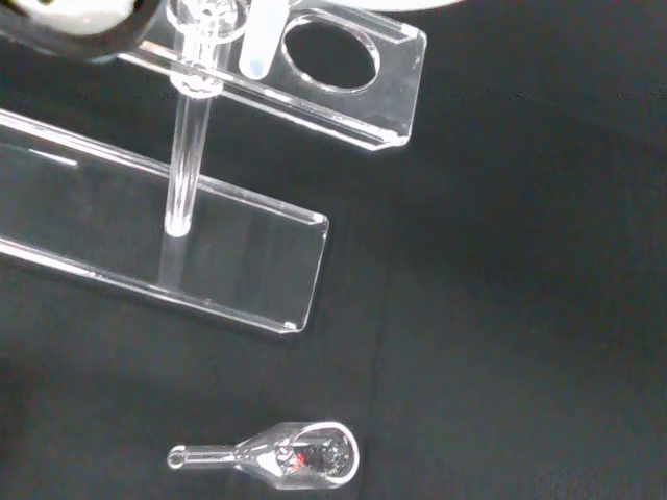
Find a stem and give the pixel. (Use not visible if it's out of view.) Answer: (187, 156)
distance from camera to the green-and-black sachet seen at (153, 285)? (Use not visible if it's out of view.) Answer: not visible
